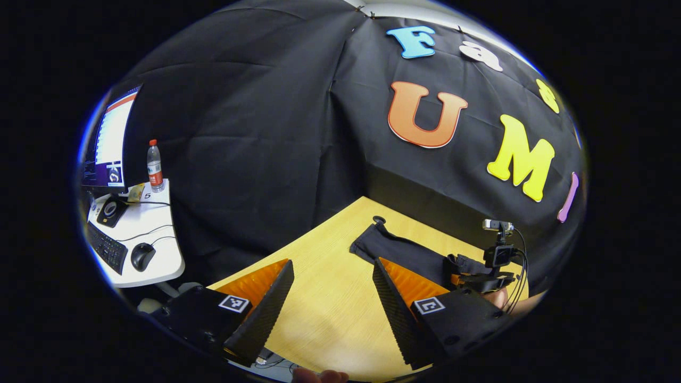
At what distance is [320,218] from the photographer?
3.146 feet

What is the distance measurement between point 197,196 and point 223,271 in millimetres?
528

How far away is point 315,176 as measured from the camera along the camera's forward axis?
0.824 metres

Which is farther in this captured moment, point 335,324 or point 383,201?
point 383,201

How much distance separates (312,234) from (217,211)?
1.368ft

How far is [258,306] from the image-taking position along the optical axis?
69 millimetres

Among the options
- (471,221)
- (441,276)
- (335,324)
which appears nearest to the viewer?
(335,324)

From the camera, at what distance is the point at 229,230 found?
0.631 metres

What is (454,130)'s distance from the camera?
516mm

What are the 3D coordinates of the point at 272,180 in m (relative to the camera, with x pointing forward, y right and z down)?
(0.677, -0.283, -0.072)

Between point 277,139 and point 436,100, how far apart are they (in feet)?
2.220

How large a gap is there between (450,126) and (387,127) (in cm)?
27.1

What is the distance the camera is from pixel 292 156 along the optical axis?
2.270 feet

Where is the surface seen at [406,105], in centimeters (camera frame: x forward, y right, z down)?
(58.0, 27.9, -42.3)

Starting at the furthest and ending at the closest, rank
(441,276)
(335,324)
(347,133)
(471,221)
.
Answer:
(347,133) → (471,221) → (441,276) → (335,324)

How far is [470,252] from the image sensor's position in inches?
21.36

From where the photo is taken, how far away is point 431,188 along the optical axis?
0.619 metres

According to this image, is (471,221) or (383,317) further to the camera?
(471,221)

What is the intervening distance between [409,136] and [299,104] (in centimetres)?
47.4

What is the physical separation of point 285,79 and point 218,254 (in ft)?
3.097

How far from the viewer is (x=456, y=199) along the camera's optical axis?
56.8 centimetres

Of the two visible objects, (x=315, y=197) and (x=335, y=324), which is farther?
(x=315, y=197)

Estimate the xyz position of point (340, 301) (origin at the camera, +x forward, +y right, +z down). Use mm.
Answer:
(305, 2, 265)
